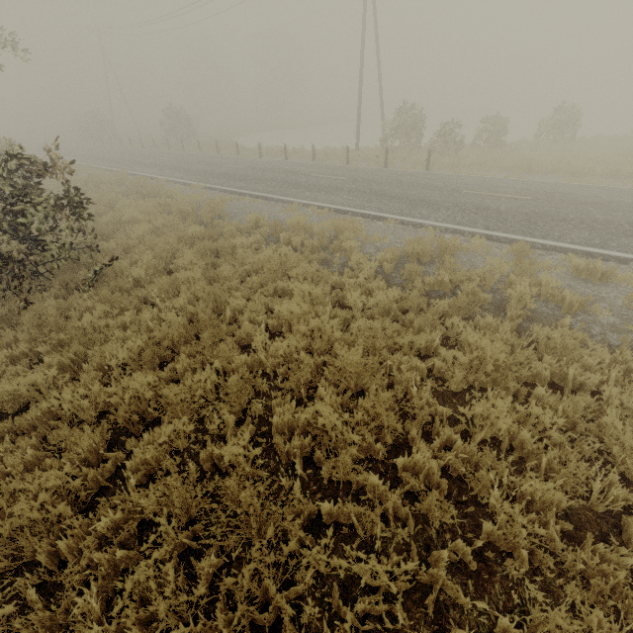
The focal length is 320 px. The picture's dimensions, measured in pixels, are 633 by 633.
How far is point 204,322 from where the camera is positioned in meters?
5.65

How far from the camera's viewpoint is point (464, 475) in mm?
3557

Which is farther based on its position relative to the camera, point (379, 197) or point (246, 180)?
point (246, 180)

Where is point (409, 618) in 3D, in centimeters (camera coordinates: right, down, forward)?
(77, 249, 260)

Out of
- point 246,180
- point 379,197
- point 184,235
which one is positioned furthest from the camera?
point 246,180

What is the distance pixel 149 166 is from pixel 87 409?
21537 millimetres

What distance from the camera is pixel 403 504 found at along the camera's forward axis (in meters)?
3.33

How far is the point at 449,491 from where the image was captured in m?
3.42

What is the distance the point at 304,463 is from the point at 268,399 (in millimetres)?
1144

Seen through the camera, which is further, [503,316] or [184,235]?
[184,235]

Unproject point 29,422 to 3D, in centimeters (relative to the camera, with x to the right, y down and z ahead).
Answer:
(-375, 139, 413)

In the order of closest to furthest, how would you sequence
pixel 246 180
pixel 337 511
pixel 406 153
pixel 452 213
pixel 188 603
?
pixel 188 603 < pixel 337 511 < pixel 452 213 < pixel 246 180 < pixel 406 153

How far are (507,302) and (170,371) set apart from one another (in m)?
6.20

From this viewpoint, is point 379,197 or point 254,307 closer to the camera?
point 254,307

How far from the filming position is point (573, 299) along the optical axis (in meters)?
5.54

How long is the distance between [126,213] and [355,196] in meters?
8.54

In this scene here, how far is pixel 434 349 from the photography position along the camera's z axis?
5223mm

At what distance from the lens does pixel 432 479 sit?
11.1 feet

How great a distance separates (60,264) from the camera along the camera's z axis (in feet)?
27.2

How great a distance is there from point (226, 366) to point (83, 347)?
8.95ft

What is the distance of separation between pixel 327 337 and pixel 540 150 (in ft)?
70.7

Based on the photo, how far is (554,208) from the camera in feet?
31.8
